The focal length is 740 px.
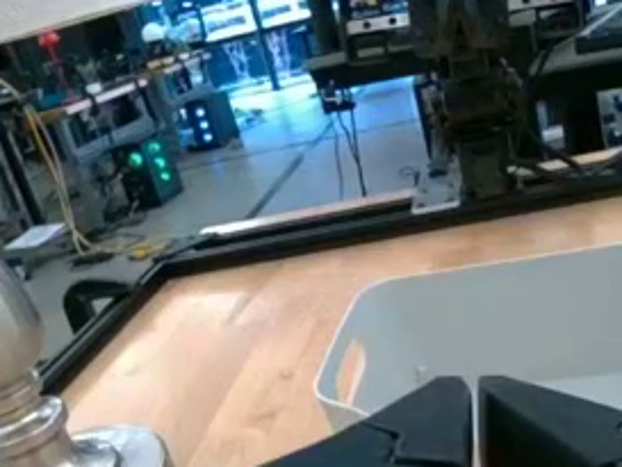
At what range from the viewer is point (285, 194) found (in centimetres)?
368.9

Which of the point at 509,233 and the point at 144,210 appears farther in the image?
the point at 144,210

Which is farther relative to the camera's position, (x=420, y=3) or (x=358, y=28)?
(x=358, y=28)

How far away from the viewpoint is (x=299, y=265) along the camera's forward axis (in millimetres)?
764

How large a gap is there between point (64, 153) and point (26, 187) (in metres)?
0.309

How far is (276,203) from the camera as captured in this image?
3.613 metres

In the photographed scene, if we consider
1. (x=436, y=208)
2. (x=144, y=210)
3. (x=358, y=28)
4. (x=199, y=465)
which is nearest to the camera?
(x=199, y=465)

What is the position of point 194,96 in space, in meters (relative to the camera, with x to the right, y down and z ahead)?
(-0.695, -0.832, 4.680)

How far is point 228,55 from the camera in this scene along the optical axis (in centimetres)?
471.3

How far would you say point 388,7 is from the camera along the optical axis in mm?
591

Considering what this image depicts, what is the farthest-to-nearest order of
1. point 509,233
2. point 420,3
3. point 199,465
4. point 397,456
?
point 509,233, point 420,3, point 199,465, point 397,456

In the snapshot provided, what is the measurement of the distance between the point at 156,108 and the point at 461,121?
162.09 inches

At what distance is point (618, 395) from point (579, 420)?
36.0cm

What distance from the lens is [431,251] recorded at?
0.698 meters

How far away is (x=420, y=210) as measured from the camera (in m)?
0.761

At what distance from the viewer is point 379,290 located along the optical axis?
43.3cm

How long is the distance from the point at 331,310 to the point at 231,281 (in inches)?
6.86

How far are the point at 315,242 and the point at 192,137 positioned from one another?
14.022 ft

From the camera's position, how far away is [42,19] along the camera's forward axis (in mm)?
276

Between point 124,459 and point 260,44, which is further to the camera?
point 260,44

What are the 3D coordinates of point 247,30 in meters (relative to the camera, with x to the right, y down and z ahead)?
(-0.372, -1.227, 4.624)

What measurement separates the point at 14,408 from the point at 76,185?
13.812ft

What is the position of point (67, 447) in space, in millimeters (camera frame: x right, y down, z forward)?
(-130, 115, 406)
